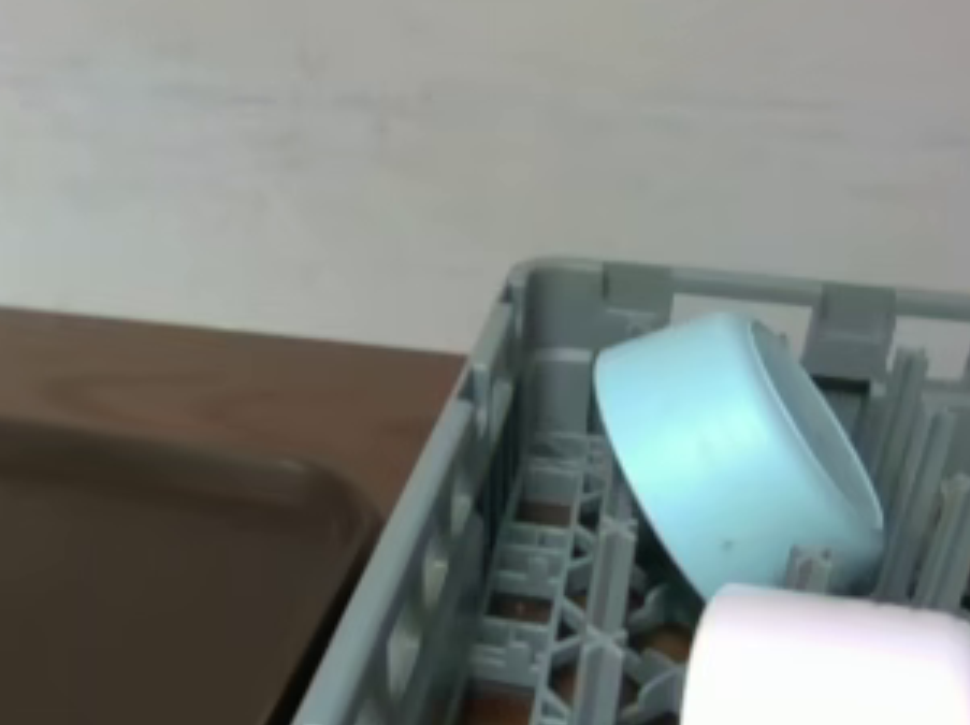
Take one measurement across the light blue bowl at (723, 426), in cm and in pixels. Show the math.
Physical size ≈ 8.5 cm
Opposite edges: (678, 327), (785, 562)
Size in pixels = sqrt((785 - 678)^2 + (562 - 327)^2) = 258 px
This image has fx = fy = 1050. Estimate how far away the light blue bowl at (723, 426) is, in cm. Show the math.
Depth = focal length * physical size / size in pixels = 1050 * 8.5 / 258 = 34.6 cm
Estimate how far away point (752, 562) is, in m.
0.316
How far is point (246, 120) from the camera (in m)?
0.584
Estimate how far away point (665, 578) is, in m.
0.397
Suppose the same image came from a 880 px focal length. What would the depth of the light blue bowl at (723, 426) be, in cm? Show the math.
Depth = focal length * physical size / size in pixels = 880 * 8.5 / 258 = 29.0 cm
